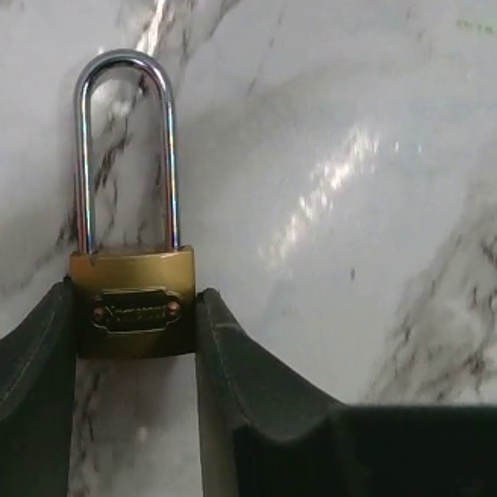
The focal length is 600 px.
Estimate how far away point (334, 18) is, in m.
0.15
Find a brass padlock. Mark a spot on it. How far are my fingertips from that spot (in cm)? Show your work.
Where the fingertips would meet: at (139, 303), depth ≈ 14.9 cm
Brass padlock: at (135, 293), depth ≈ 13.8 cm
Ahead = object depth − fingertip depth = 13.8 − 14.9 = -1.1 cm
Right of the fingertips ≈ 0.0 cm
Down from the fingertips ≈ -0.4 cm
Total distance = √(ahead² + right² + down²) = √((-1.1)² + 0.0² + (-0.4)²) = 1.2 cm
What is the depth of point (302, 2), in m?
0.15
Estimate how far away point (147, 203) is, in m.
0.15
